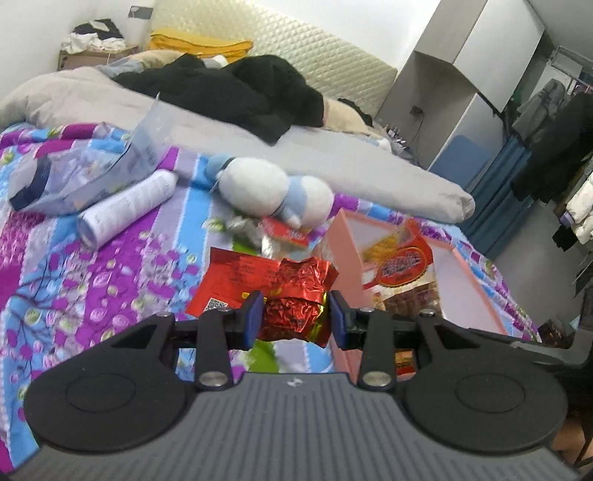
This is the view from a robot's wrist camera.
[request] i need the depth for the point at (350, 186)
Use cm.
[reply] 73.3cm.
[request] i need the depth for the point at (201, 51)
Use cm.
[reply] 130.3cm.
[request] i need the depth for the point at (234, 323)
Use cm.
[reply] 10.1cm.
